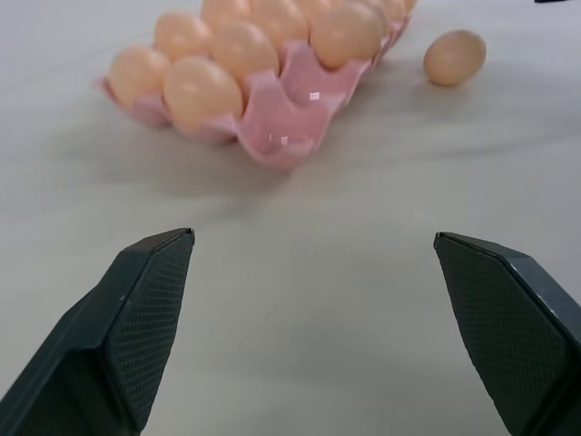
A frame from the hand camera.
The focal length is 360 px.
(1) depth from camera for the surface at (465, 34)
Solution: roughly 21.8 centimetres
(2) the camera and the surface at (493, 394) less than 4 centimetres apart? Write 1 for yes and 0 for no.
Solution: 0
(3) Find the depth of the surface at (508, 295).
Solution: roughly 6.8 centimetres
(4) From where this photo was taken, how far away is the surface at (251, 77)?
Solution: roughly 16.8 centimetres
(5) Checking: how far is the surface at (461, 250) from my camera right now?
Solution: roughly 8.8 centimetres
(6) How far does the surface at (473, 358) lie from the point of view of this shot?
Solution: roughly 8.2 centimetres
